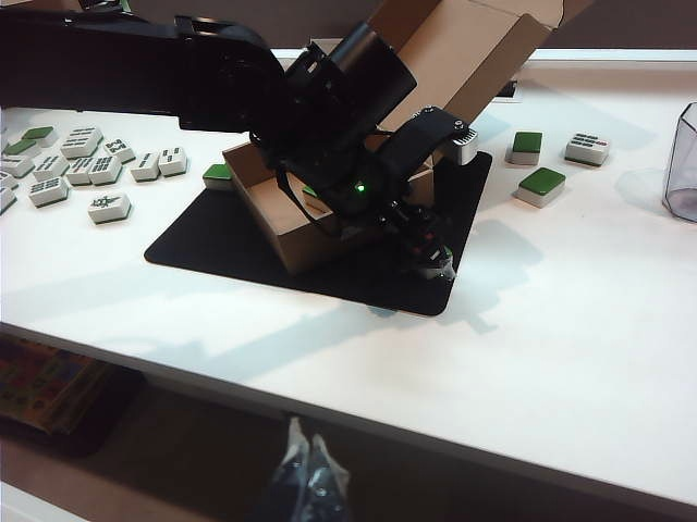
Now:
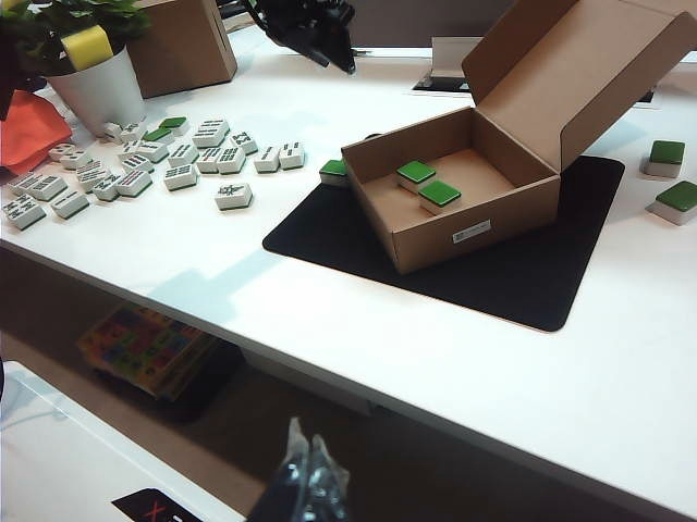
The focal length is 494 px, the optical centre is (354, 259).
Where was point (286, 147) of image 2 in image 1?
[166, 153]
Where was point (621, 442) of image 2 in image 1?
[499, 411]
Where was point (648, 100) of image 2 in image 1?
[510, 95]
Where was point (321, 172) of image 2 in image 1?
[205, 177]
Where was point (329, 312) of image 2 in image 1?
[220, 321]
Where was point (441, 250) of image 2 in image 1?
[329, 248]
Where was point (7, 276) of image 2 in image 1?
out of view
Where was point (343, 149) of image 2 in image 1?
[224, 153]
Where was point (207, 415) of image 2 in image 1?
[109, 445]
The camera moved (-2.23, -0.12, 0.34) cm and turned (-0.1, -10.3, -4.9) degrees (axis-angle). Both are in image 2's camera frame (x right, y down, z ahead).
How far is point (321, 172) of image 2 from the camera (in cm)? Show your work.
Match in image 1: (205, 177)
Lens distortion: small
Without the rotation = (205, 177) rotated by (0.1, 10.3, 4.9) degrees = (305, 171)
Parallax in x = 305 - 321 = -16 px
Pixels from centre = 305 - 354 = -49 px
Depth = (focal length * move right - pixels from centre * move ahead) / parallax = (494 * (-2.23) - (-49) * 0.34) / (-16) = (-1101.62 - (-16.66)) / (-16) = -1084.96 / (-16) = 67.8 cm
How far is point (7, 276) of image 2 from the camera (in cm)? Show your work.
Match in image 1: out of view, so can't triangulate
Depth ≈ 207.6 cm
